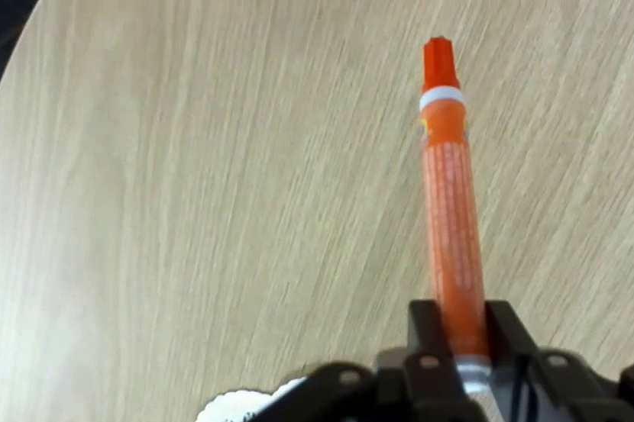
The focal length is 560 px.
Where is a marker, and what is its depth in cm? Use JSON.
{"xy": [451, 214], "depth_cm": 16.4}
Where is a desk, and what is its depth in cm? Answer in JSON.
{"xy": [208, 191], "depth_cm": 31.1}
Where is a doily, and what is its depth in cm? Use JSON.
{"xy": [218, 411], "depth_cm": 35.9}
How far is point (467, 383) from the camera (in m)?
0.15
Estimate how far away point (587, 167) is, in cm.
24.7
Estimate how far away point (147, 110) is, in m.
0.31
